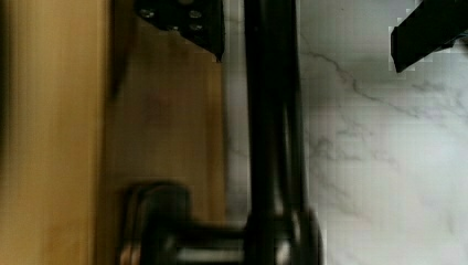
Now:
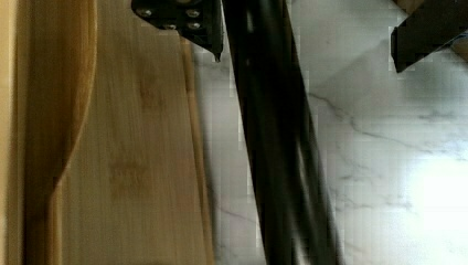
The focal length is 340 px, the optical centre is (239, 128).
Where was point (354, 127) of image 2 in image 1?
[355, 89]
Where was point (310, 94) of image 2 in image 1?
[320, 56]
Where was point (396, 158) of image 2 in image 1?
[387, 119]
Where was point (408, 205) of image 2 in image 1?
[392, 161]
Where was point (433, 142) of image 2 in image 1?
[421, 109]
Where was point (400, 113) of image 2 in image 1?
[397, 80]
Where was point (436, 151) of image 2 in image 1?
[423, 117]
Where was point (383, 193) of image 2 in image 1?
[371, 148]
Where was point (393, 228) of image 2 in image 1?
[376, 177]
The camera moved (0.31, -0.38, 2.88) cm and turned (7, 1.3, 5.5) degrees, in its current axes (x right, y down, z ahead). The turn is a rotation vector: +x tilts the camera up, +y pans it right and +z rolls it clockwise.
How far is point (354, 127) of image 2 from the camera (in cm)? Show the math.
Match in image 1: (355, 89)
Lens distortion: small
With the camera's turn undone = (355, 89) rotated by (-7, -1.3, -5.5) degrees = (343, 120)
Parallax in x = 343 - 354 = -11 px
Pixels from centre = 343 - 239 = 104 px
Depth = (focal length * move right - pixels from centre * move ahead) / parallax = (340 * 0.31 - 104 * 2.88) / (-11) = (105.4 - 299.52) / (-11) = -194.12 / (-11) = 17.6 cm
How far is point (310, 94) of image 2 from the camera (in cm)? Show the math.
Match in image 1: (320, 56)
Lens distortion: small
With the camera's turn undone = (320, 56) rotated by (-7, -1.3, -5.5) degrees = (305, 92)
Parallax in x = 305 - 310 = -5 px, too small to triangulate
Estimated depth ~ 19.4 cm
